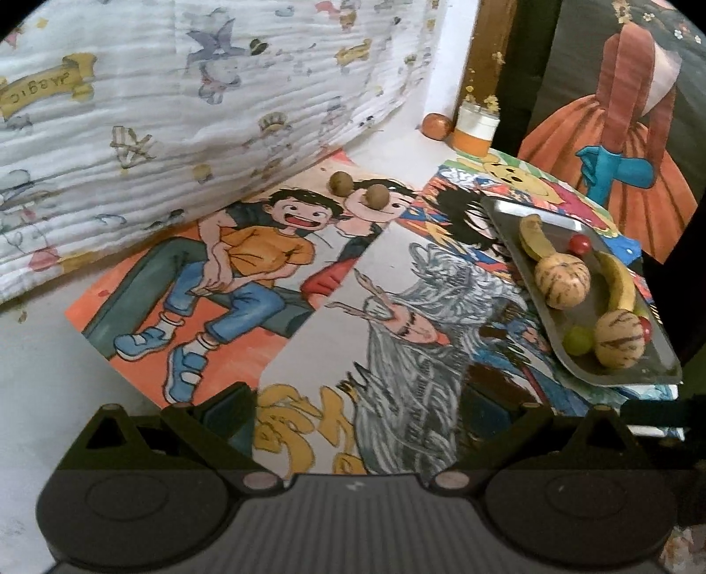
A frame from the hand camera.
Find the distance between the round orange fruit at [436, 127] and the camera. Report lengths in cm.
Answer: 59.0 centimetres
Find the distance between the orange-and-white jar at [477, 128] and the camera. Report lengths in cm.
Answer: 53.0 centimetres
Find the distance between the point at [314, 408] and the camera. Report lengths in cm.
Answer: 15.8 centimetres
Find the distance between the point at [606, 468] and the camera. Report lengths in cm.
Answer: 4.8 centimetres
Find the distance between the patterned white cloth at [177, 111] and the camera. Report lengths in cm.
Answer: 16.2 centimetres
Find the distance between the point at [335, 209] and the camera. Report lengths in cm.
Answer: 32.4 centimetres
